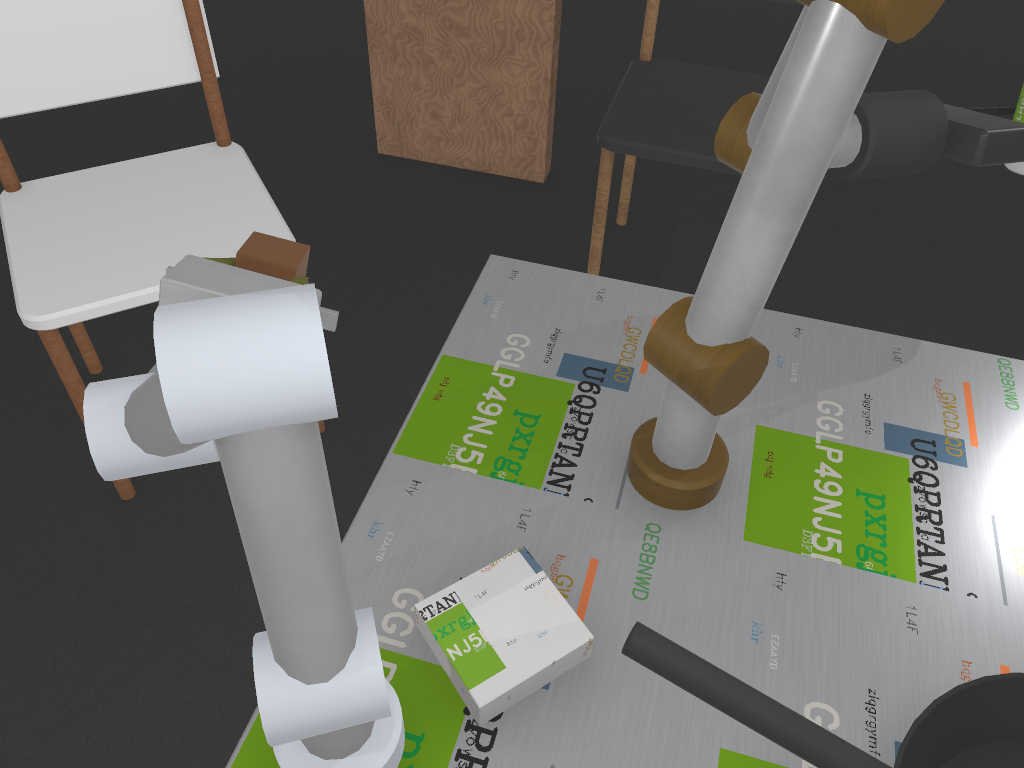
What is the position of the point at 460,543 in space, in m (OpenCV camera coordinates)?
(-0.040, 0.122, 0.641)

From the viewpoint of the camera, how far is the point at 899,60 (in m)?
3.08

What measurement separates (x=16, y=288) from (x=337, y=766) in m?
1.13

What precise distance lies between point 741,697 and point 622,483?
0.724 ft

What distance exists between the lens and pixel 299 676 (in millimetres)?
431

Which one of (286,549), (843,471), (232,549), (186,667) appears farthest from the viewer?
(232,549)

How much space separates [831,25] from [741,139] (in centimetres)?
20.9

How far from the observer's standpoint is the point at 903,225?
2.33 m

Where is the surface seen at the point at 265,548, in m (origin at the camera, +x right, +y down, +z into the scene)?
(-0.114, 0.076, 0.386)

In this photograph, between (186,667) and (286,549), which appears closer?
(286,549)

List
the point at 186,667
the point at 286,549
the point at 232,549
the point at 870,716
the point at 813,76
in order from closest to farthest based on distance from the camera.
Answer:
1. the point at 286,549
2. the point at 813,76
3. the point at 870,716
4. the point at 186,667
5. the point at 232,549

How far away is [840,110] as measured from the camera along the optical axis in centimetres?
46.8

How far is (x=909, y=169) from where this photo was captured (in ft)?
2.29

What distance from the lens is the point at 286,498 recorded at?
14.68 inches

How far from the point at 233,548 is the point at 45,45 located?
91.4cm

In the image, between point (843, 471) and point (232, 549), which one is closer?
point (843, 471)

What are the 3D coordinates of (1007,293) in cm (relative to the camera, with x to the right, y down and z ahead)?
(126.1, -23.0, 212.5)

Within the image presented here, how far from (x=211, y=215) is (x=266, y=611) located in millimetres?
1204

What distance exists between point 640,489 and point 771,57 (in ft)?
9.36

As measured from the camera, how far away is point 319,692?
1.423 feet

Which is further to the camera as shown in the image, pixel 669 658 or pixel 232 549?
pixel 232 549

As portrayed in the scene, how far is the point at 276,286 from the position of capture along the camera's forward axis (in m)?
0.63

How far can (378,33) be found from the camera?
2.24 meters
